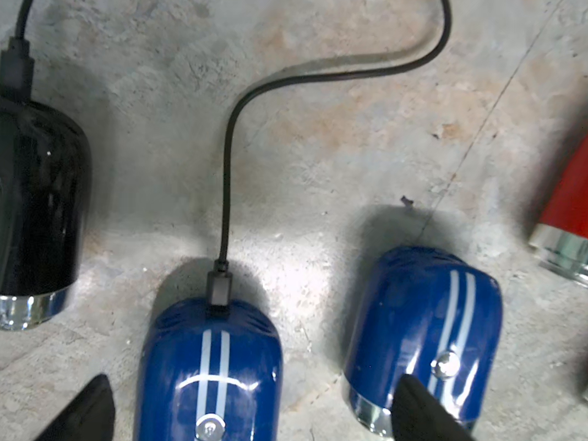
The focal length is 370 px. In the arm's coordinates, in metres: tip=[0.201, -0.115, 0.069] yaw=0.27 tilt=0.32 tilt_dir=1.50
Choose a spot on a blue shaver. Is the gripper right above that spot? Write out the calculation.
Blue shaver: at (208, 372)
Where the gripper would land: (236, 279)
Error right in the image ≈ -0.012 m
Error up in the image ≈ -0.018 m
Image right, in the arm's axes = (cos(yaw), sin(yaw)) = (cos(0.27), sin(0.27)) = (0.964, 0.267)
Image up, in the arm's axes = (-sin(yaw), cos(yaw)) = (-0.267, 0.964)
Move = error right × image right + error up × image up = -0.012 × (0.964, 0.267) + (-0.018) × (-0.267, 0.964) = (-0.007, -0.021) m
New position = tip + move = (0.201, -0.115) + (-0.007, -0.021) = (0.194, -0.136) m
Distance to move = √((-0.007)² + (-0.021)²) = 0.022 m
Lined up (within 0.02 m)? 0.022 ≥ 0.02, so no
